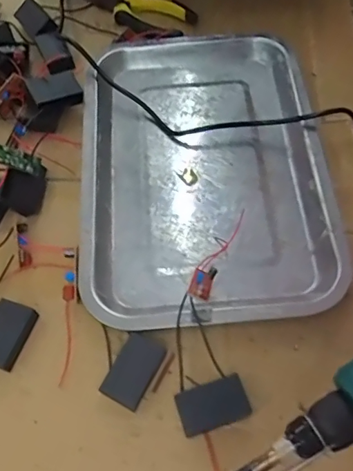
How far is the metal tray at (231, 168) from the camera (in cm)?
42.8
